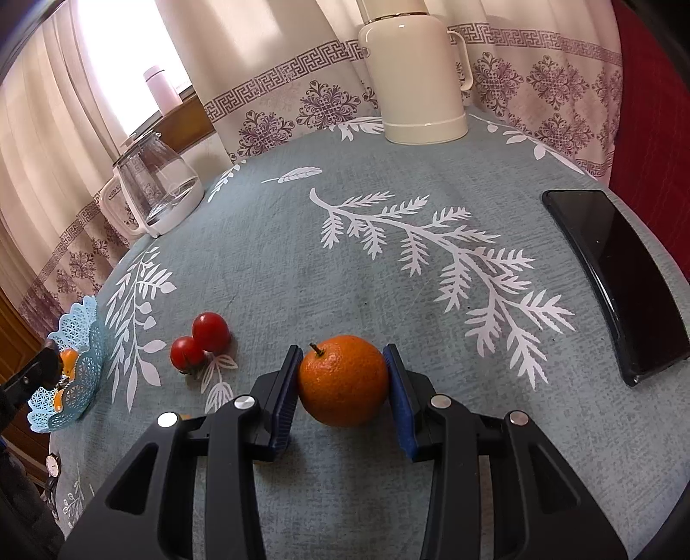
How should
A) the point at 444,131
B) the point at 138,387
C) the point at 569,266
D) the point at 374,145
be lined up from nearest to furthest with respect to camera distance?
the point at 569,266 < the point at 138,387 < the point at 444,131 < the point at 374,145

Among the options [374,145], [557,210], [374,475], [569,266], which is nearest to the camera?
[374,475]

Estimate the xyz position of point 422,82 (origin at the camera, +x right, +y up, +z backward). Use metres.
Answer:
(0.097, 0.246, -0.244)

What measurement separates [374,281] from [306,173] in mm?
223

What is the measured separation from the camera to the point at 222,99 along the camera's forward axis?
0.42 m

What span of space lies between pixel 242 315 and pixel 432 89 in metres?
0.33

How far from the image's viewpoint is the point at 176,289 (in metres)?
0.26

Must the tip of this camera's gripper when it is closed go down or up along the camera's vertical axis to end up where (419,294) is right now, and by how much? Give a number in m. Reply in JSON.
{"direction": "up", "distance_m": 0.031}

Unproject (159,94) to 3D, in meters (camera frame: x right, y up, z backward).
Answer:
(-0.471, 0.489, -0.423)

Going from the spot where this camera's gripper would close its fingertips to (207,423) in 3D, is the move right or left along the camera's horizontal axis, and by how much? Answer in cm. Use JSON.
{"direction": "left", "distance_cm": 4.4}

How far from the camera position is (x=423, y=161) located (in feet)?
0.86

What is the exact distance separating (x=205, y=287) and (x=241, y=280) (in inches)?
1.84

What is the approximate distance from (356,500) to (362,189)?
0.828 ft

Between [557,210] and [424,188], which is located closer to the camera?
[557,210]

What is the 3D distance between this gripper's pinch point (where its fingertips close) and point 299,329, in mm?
48

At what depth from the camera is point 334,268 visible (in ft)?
0.63

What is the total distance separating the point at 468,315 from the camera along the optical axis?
5.22 inches

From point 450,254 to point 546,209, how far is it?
0.10m

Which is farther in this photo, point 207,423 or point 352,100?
point 352,100

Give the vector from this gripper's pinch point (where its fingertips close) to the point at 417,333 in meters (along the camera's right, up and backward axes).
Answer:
(0.039, 0.010, -0.008)

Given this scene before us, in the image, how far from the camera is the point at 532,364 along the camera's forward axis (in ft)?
0.33

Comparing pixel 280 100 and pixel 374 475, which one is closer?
pixel 374 475

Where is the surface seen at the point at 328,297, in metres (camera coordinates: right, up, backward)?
(-0.010, -0.009, -0.176)

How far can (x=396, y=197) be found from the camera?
0.748 ft

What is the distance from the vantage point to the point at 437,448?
0.06m

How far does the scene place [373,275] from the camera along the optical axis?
175 millimetres

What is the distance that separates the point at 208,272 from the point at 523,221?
29.3 cm
